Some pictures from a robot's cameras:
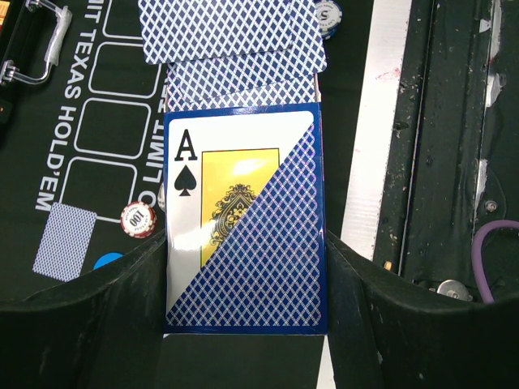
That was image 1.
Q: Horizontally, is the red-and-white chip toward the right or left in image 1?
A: left
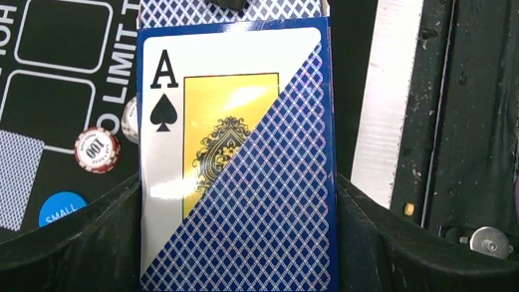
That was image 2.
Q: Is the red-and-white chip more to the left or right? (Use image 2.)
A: left
